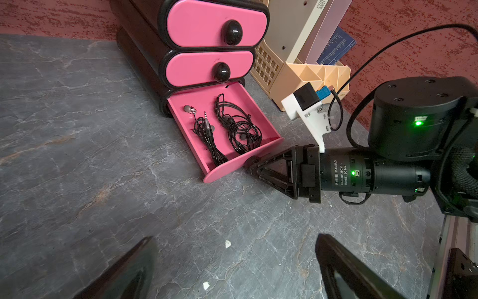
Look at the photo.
What distance is the pink drawer located at 200,98 from the camera at (mm)? Digits only. 350
How far in front of the tool tip does the black knob located at 233,29 sit along the gripper's axis, ignoring sideways offset (mm)? Digits only. 214
Left or right of the claw is the pink drawer located at 200,98? left
To line the hand up with the black knob located at 233,29, how far left or right, and how far up or down (mm)? 5 to the left, then 120 up
In the wrist cam, what up/down offset separates the end effector's pointing axis from the pink drawer located at 200,98 (mm)? 17 up
